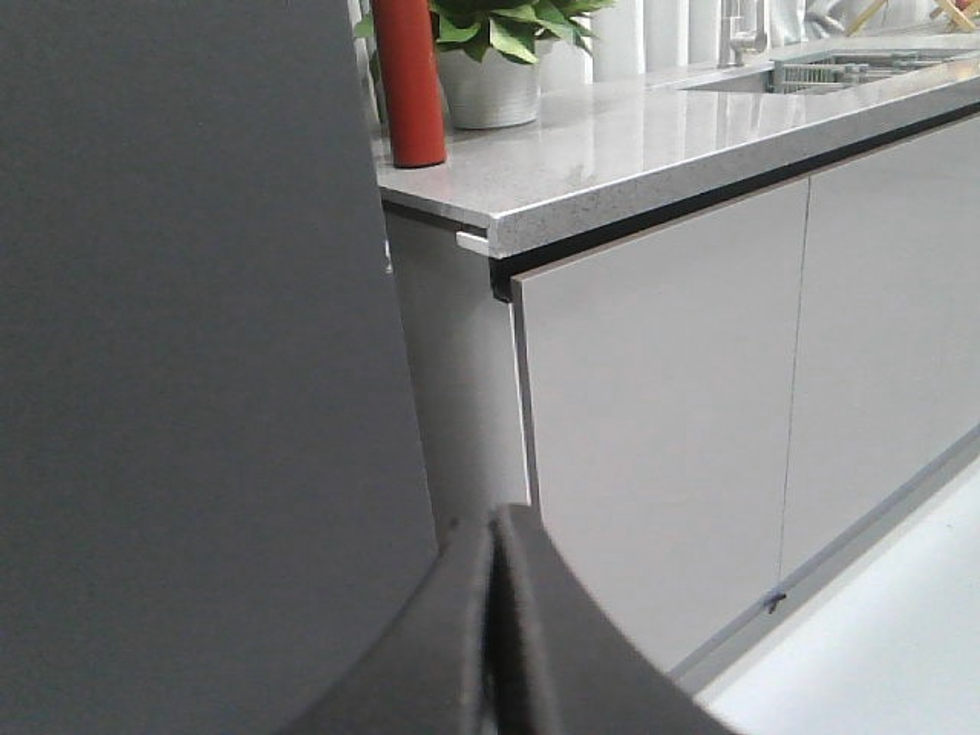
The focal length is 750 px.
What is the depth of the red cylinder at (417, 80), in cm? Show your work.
Real size ≈ 6.5 cm
Endpoints: (382, 86), (438, 78)
Apparent size = √((438 − 382)² + (86 − 78)²) = 57 px
Distance = focal length × real size / apparent size = 750 × 6.5 / 57 = 85.5 cm
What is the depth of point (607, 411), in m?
0.857
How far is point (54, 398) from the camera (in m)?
0.439
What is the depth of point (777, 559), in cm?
124.3
